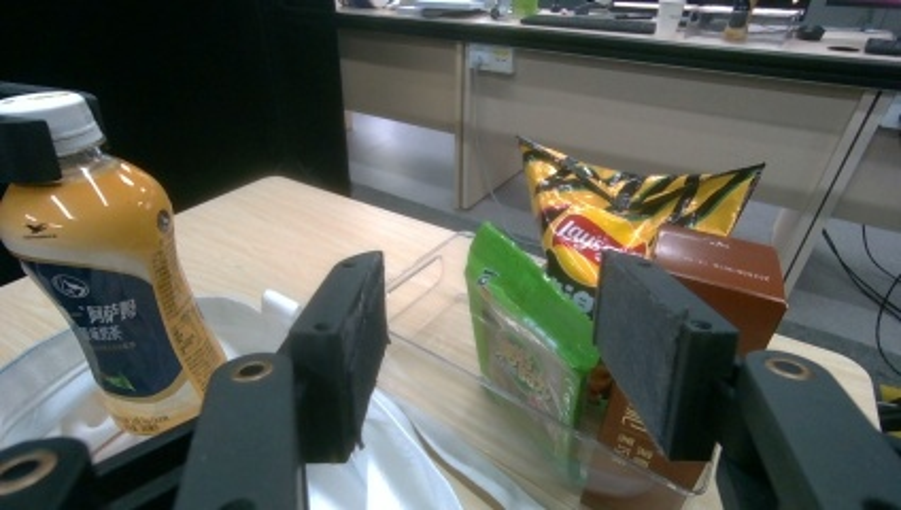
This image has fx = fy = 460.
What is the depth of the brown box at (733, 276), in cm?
19.9
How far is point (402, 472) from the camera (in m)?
0.256
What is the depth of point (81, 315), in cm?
19.5
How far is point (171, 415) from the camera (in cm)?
23.2
